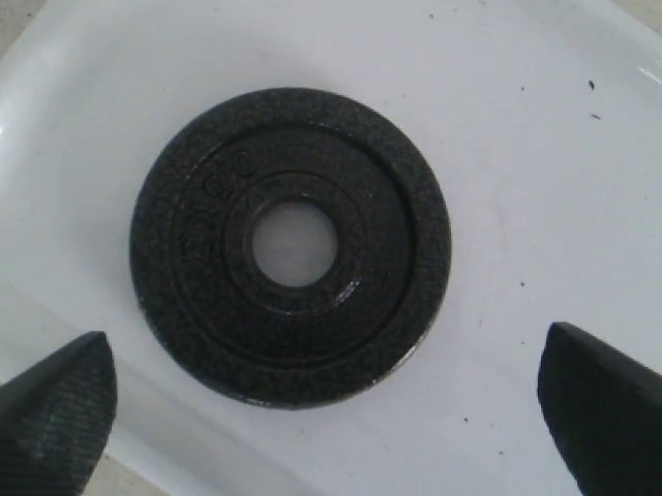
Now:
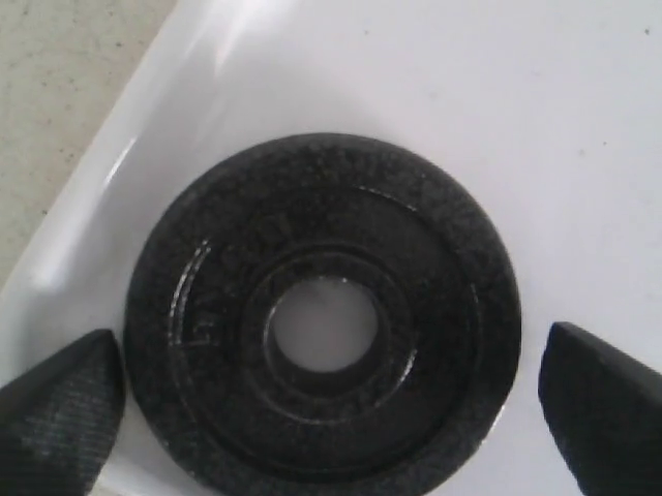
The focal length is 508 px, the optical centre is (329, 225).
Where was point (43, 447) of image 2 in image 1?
on the gripper
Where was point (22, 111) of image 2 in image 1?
out of view
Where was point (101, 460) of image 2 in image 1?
on the gripper
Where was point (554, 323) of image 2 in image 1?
on the gripper
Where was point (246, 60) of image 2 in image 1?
[130, 28]
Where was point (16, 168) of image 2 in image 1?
out of view
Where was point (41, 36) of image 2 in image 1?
out of view
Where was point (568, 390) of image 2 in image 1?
on the gripper
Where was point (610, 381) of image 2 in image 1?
on the gripper
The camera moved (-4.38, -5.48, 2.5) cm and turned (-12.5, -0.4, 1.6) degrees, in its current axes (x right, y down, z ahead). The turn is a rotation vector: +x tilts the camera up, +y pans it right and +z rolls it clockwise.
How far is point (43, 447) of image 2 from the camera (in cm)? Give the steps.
Same point in image 1: it moves with the camera, so can't triangulate
Depth ≈ 9.1 cm
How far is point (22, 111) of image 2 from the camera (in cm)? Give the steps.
Same point in image 1: out of view, so can't triangulate
Depth ≈ 11.8 cm
